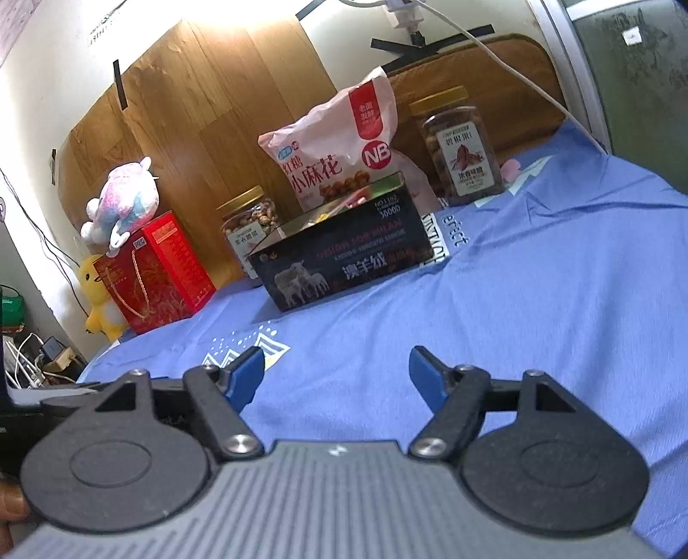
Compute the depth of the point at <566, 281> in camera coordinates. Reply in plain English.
Relative to the camera, the point at <566, 281> sits at a depth of 0.201m.
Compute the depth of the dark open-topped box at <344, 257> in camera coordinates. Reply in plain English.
Relative to the camera, the dark open-topped box at <344, 257> sits at a depth of 0.356m.
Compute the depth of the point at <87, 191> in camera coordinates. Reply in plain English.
Relative to the camera, the point at <87, 191> sits at a depth of 0.610m.
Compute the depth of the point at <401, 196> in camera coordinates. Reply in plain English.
Relative to the camera, the point at <401, 196> sits at a depth of 0.318m.
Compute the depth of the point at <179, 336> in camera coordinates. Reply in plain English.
Relative to the camera, the point at <179, 336> sits at a depth of 0.475m.
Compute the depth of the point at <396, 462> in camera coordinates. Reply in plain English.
Relative to the camera, the point at <396, 462> sits at a depth of 0.051m.
